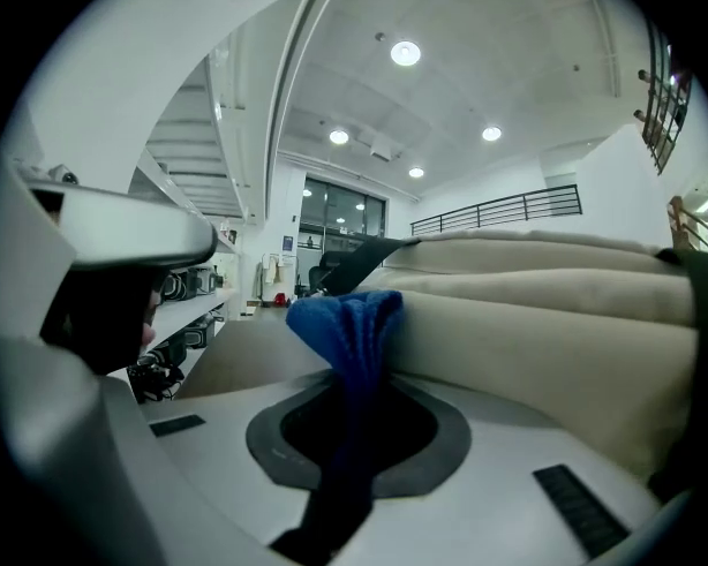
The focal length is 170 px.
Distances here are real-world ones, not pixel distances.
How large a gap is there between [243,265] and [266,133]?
13.121ft

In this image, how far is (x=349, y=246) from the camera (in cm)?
624.2

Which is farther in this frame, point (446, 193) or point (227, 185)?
point (446, 193)

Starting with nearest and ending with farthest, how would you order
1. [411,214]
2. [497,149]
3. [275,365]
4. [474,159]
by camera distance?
[275,365], [497,149], [474,159], [411,214]

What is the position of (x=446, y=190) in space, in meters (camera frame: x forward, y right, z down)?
(5.648, 3.510, -3.539)

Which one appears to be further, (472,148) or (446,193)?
(446,193)

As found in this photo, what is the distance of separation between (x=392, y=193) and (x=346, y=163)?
225.7 centimetres

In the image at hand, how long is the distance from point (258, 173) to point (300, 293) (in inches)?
146.34

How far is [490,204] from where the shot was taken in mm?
4194

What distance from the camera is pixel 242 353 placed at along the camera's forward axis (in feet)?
0.873

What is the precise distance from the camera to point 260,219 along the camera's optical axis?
4.172 m

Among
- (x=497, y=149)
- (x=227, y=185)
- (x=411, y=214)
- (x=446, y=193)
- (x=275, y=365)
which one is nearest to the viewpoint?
(x=275, y=365)

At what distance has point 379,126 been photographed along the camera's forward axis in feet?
13.573

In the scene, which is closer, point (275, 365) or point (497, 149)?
point (275, 365)

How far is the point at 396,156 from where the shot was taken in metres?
5.261

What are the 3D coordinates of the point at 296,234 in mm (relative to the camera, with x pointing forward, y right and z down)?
(5144, -1768, -1490)

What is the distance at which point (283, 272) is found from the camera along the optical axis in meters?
4.973

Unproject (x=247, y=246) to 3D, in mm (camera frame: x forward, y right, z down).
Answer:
(4564, -3088, -1058)

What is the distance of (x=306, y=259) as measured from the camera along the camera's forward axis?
5545mm

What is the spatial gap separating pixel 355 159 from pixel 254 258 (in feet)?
15.625

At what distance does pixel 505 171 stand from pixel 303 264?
7.142 metres

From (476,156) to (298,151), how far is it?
232.76 inches

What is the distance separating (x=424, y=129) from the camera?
3972 mm
